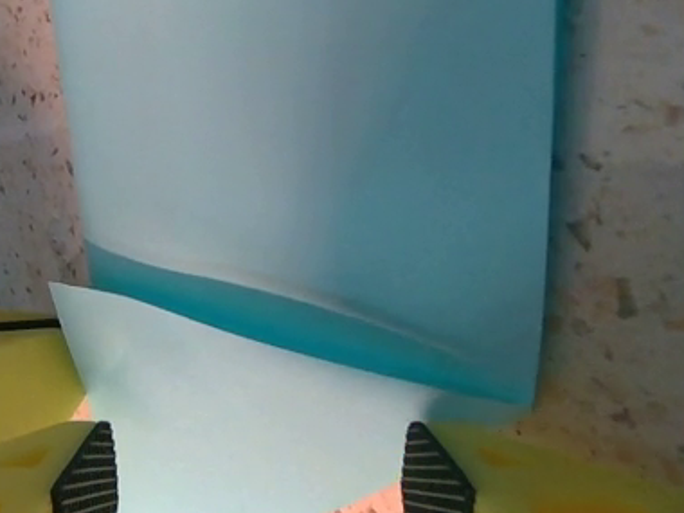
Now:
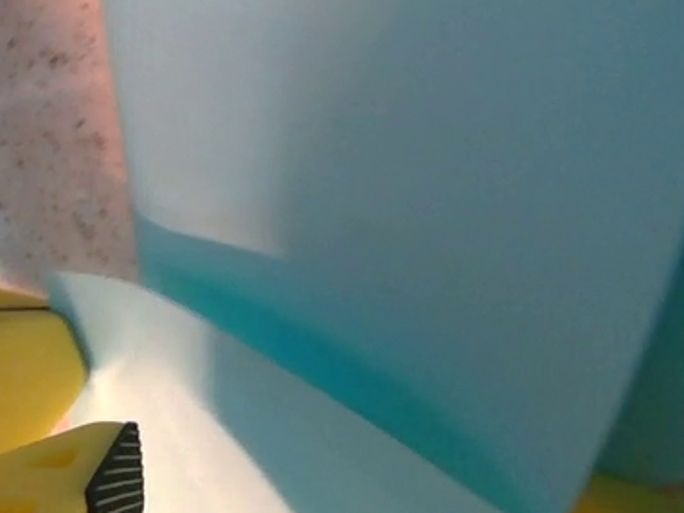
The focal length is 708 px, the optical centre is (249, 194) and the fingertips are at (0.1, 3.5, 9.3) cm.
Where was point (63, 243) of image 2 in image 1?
[37, 259]
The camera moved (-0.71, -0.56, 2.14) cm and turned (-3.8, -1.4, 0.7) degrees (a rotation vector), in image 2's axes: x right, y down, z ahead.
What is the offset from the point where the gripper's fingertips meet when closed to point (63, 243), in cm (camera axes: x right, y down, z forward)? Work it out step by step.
In image 1: (37, 259)
Lens distortion: small
Corrected for the turn = (37, 259) rotated by (3.8, 1.4, -0.7) degrees = (57, 214)
Parallax in y = 214 − 243 = -29 px
Pixels from centre = 214 − 194 = 20 px
Depth = (focal length × move down − pixels from centre × move ahead) / parallax = (708 × (-0.56) − 20 × 2.14) / (-29) = (-396.48 − 42.8) / (-29) = -439.28 / (-29) = 15.1 cm
Right of the camera = (x − centre x) × depth / focal length = (63 − 249) × 15.1 / 708 = -4.0 cm
Down from the camera = (y − centre y) × depth / focal length = (243 − 194) × 15.1 / 708 = 1.0 cm
Offset = (right, down, depth) − fingertips = (-4.0, 1.0, 15.1) − (0.1, 3.5, 9.3) = (-4.1, -2.5, 5.8) cm
Is that point where the fingertips would close? no
